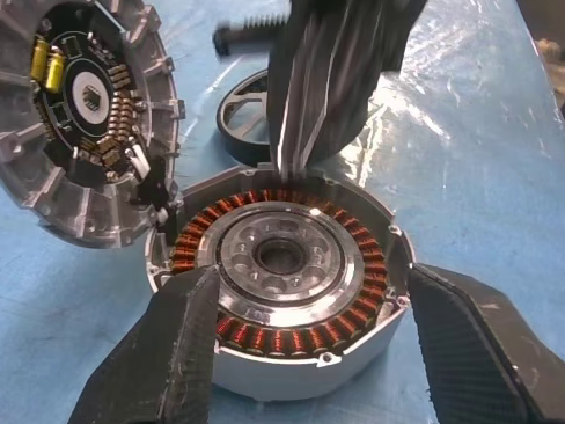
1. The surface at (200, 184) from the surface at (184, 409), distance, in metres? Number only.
0.120
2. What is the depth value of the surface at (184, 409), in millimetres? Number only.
69
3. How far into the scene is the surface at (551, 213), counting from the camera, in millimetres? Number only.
242
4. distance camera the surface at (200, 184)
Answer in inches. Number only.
7.1
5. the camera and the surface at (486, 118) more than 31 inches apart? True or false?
false
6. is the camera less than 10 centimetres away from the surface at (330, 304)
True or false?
false
